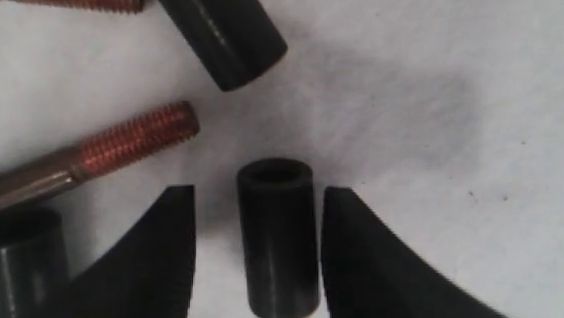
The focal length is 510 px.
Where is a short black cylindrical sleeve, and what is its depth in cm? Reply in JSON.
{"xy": [278, 239], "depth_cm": 10.9}
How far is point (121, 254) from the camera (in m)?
0.084
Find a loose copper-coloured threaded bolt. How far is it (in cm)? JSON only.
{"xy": [80, 166], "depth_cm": 11.2}
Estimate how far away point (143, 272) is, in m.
0.079
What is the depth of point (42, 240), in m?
0.112
